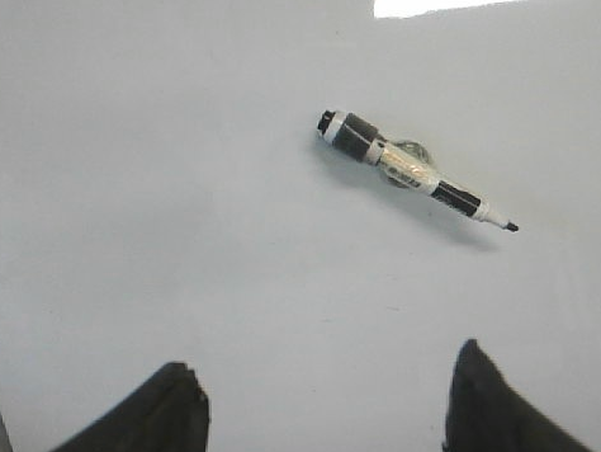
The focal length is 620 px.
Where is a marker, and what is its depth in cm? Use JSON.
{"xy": [344, 131], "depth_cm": 36.6}
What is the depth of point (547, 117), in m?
0.39
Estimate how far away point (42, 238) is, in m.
0.41
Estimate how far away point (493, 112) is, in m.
0.39
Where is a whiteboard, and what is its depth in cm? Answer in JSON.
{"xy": [141, 198], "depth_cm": 40.5}
